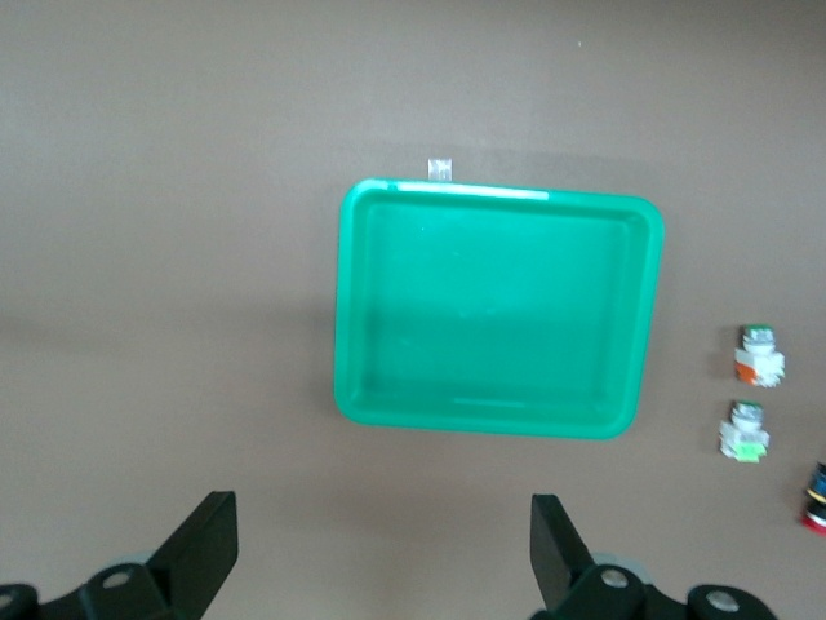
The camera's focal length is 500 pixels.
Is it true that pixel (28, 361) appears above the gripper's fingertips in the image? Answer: yes
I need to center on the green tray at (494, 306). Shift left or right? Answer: right
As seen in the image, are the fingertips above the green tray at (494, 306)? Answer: no
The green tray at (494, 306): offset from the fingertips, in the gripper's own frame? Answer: 9.7 cm to the right; 3.7 cm up; 40.2 cm forward
